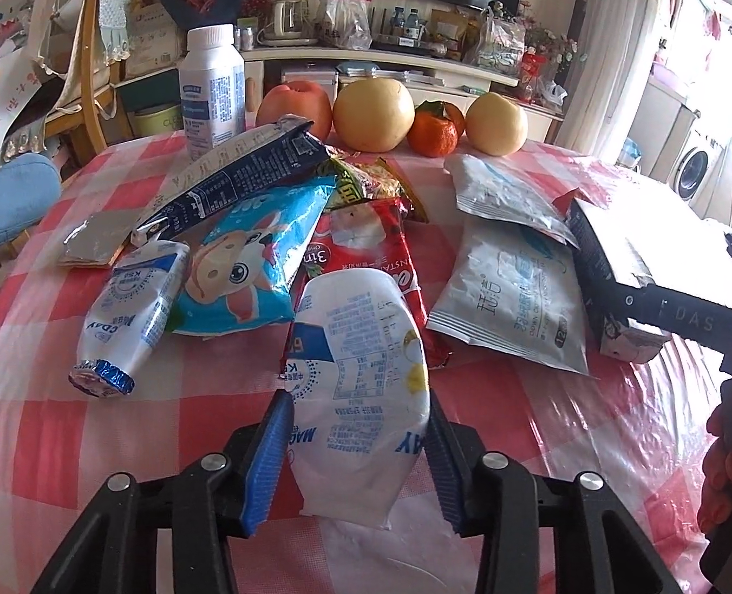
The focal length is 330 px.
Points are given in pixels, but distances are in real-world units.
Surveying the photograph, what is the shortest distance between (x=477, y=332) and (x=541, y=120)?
5.798 feet

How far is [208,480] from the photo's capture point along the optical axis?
0.06 meters

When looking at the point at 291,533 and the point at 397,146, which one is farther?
the point at 397,146

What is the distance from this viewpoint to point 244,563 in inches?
3.46

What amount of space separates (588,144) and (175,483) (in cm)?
199.1

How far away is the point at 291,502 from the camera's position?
10.8 centimetres

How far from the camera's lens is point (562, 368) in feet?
0.48

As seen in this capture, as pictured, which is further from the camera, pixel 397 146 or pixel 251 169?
pixel 397 146

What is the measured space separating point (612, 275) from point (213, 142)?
1.057ft

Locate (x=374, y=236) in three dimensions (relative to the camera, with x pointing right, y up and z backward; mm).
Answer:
(5, 33, -178)

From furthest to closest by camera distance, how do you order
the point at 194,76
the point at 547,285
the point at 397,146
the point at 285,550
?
the point at 397,146, the point at 194,76, the point at 547,285, the point at 285,550

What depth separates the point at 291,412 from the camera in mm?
108

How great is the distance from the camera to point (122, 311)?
0.13m

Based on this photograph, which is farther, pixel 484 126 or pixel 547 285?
pixel 484 126

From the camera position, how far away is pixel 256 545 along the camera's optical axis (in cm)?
9.4

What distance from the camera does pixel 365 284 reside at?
0.13m

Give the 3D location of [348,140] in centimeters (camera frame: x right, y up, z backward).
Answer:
(-1.6, 15.3, -30.1)

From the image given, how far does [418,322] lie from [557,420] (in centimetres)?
9.2

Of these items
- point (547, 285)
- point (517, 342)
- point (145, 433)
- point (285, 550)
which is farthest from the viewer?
point (547, 285)

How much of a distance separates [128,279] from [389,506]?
0.532ft

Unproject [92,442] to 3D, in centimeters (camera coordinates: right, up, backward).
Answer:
(-12.7, -6.6, -10.4)

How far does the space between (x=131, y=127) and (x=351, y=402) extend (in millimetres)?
1649

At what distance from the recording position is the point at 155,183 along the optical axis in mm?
250
